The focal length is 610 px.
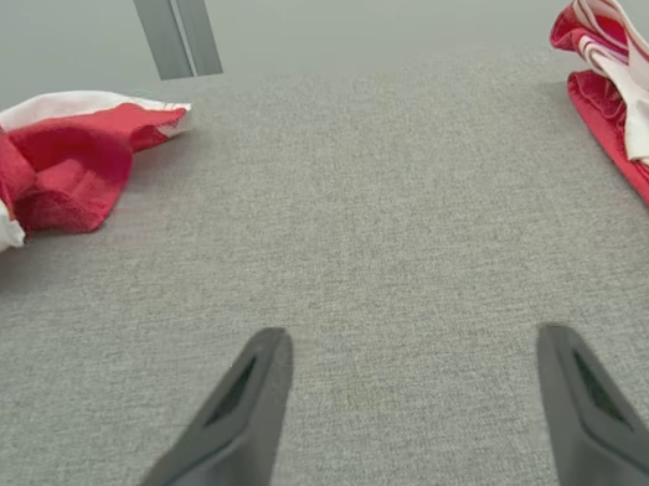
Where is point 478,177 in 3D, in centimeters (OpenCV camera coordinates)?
(7.1, -3.0, 28.0)

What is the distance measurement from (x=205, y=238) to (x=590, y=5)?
0.724ft

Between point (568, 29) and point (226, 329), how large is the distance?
0.249 metres

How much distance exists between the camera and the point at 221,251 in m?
0.259

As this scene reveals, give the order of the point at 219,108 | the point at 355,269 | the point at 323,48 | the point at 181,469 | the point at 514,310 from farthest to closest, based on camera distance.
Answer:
the point at 323,48 > the point at 219,108 > the point at 355,269 > the point at 514,310 > the point at 181,469

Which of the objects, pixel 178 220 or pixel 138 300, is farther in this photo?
pixel 178 220

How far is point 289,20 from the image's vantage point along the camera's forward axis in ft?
2.451

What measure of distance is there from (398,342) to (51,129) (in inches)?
7.04

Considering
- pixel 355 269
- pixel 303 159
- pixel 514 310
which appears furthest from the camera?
pixel 303 159

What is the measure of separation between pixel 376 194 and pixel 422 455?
0.442 feet

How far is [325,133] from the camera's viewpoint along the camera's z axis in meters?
0.337

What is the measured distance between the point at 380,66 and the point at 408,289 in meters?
0.232

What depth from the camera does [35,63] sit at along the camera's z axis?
780 millimetres

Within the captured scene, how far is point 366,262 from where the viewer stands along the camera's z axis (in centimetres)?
24.3

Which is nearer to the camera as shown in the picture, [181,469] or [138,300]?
[181,469]

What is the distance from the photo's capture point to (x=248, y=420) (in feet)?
0.279

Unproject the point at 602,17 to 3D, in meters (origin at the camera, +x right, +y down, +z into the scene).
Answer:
(0.139, -0.113, 0.301)

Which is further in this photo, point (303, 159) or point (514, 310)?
point (303, 159)

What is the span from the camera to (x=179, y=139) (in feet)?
1.145

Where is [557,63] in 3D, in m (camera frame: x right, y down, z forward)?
(0.149, -0.114, 0.386)

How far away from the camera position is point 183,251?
0.263m

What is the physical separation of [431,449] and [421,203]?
0.122 meters

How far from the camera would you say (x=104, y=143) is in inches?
11.29
